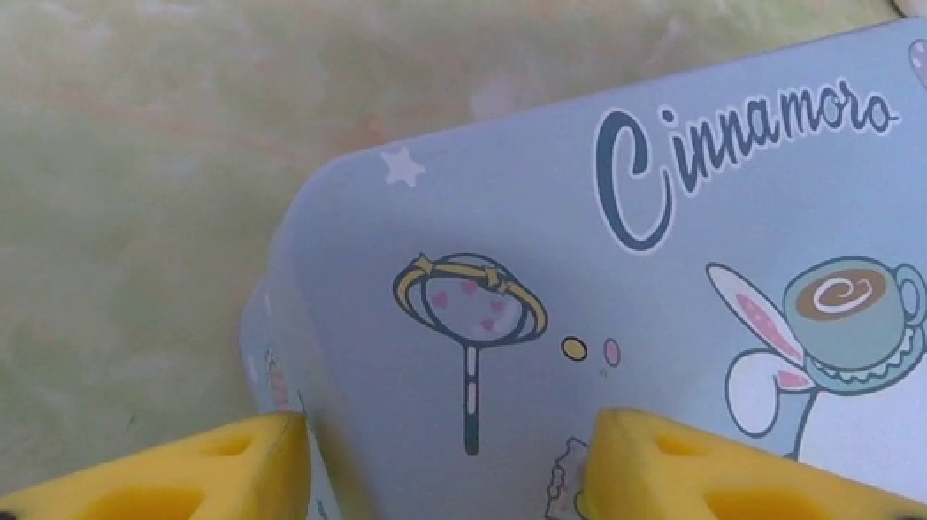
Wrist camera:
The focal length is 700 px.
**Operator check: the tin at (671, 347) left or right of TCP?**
Right.

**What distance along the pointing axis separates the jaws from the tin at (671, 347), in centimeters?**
1.1 cm.

